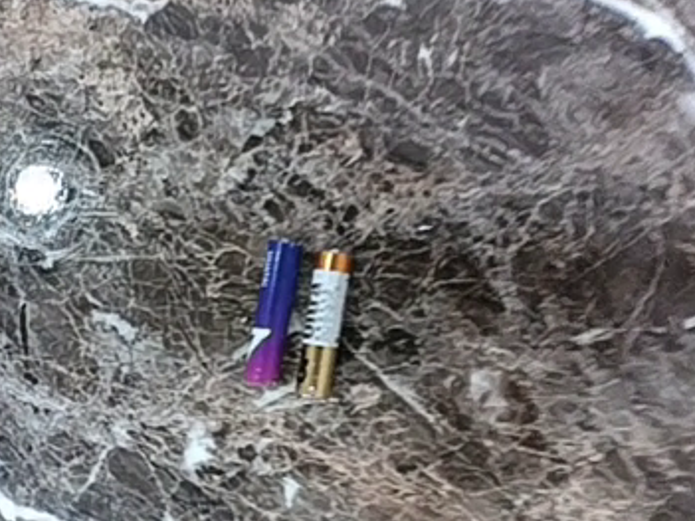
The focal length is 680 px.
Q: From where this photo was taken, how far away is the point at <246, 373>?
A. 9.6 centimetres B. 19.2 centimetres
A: B
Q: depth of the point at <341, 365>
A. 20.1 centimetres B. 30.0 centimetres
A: A
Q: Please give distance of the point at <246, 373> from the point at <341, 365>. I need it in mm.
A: 29 millimetres
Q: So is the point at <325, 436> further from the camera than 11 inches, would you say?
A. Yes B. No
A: B
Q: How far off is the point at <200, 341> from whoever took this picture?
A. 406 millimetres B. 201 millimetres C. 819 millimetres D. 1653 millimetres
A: B
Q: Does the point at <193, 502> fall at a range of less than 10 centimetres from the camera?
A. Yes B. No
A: B
